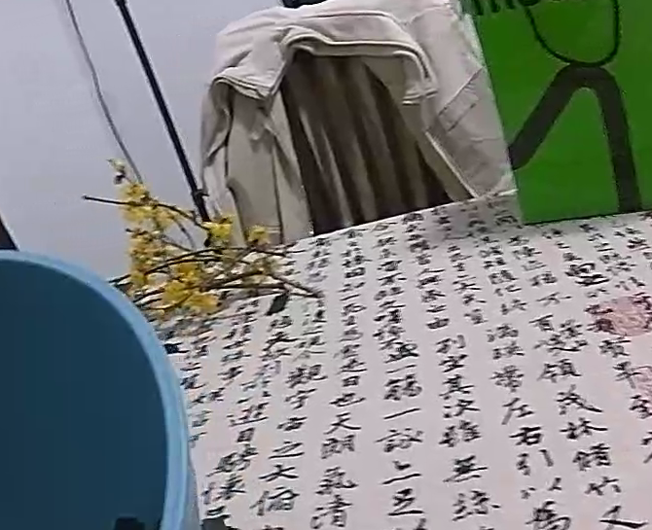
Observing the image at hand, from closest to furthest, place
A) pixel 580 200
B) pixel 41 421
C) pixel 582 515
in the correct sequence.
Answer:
pixel 41 421
pixel 582 515
pixel 580 200

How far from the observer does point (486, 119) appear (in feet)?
4.19

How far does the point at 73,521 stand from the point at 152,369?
66 mm

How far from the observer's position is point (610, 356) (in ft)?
1.37

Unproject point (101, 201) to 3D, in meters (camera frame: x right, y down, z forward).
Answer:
(-0.602, -0.180, 1.901)

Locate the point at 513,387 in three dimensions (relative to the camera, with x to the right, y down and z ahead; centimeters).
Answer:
(11.3, 6.9, 41.8)

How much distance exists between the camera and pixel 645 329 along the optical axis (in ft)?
1.43

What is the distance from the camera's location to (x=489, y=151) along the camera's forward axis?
128.9 centimetres

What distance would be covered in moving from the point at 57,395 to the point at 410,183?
1270 millimetres

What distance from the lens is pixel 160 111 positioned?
6.181ft

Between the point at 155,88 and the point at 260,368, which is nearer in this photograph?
the point at 260,368

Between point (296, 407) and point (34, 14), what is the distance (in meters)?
1.73

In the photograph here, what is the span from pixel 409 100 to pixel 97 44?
963mm

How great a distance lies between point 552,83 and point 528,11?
65 mm

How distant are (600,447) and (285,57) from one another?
1106 millimetres

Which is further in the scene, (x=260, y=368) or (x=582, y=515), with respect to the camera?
(x=260, y=368)

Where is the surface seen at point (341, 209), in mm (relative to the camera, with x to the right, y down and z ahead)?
(31, -109, 1434)

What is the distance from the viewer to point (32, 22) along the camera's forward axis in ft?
5.81

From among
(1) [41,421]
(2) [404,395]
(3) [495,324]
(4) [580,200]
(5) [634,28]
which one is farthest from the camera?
(4) [580,200]

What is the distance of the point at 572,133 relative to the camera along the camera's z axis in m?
0.61

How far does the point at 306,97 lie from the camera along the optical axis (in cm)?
137.5

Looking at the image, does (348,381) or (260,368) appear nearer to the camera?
(348,381)

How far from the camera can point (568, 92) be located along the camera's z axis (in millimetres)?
599
